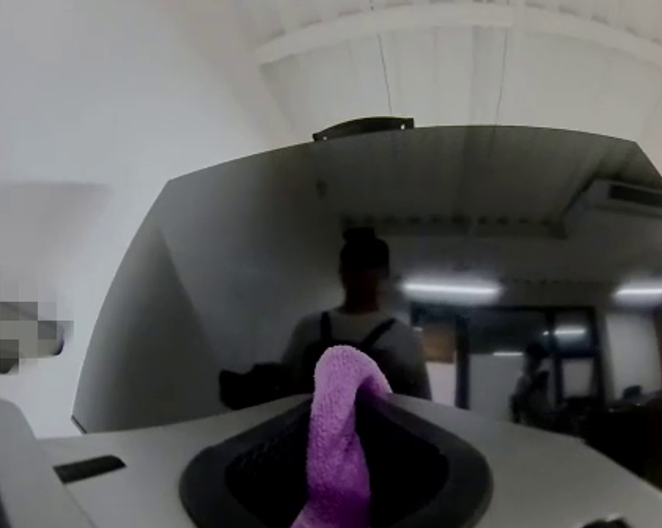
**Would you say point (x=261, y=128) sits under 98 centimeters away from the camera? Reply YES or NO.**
NO.

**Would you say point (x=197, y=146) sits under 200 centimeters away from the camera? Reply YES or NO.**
YES.

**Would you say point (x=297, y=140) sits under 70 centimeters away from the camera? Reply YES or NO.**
NO.

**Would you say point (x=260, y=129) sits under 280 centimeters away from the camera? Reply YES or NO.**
YES.

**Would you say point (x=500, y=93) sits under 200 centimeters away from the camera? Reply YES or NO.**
YES.

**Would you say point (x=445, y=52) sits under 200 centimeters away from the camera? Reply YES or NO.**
YES.

